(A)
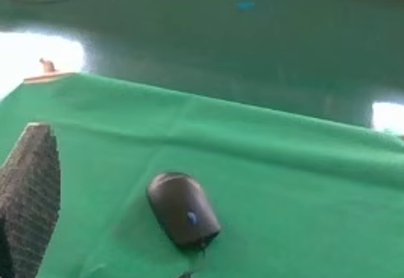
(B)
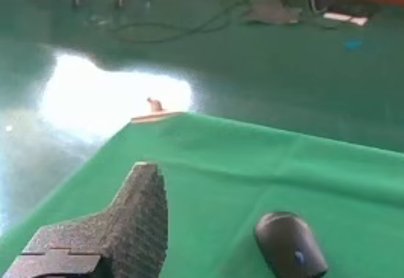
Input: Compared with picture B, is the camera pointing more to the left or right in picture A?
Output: right
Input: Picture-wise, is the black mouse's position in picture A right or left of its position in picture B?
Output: left
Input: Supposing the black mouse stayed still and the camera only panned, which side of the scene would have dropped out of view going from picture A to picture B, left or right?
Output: right
